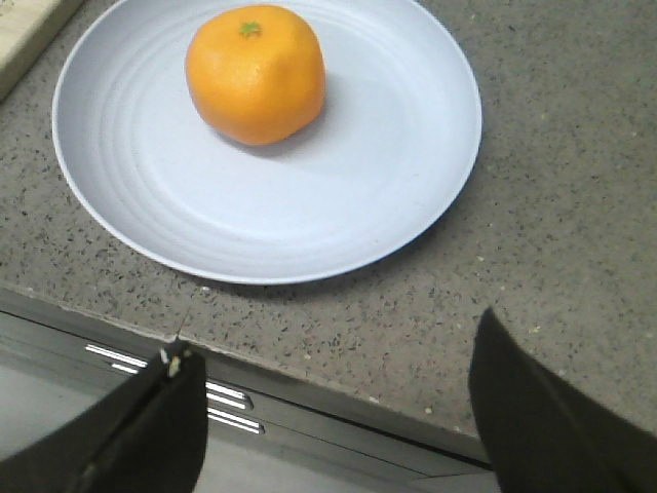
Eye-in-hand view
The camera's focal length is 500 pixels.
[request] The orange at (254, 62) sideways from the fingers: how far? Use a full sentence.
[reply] I need to move sideways to line up with the orange at (254, 62), and the move is 1.5 inches to the left.
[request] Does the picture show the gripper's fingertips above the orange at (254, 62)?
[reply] No.
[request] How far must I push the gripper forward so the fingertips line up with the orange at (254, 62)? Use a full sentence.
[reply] Along where the gripper points, the separation between its tips and the orange at (254, 62) is 6.4 inches.
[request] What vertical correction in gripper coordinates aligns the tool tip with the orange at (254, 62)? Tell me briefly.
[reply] Shift 2.5 inches up.
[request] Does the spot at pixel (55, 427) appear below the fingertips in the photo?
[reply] Yes.
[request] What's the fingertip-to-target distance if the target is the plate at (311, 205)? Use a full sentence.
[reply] The straight-line distance between the gripper tips and the plate at (311, 205) is 6.6 inches.
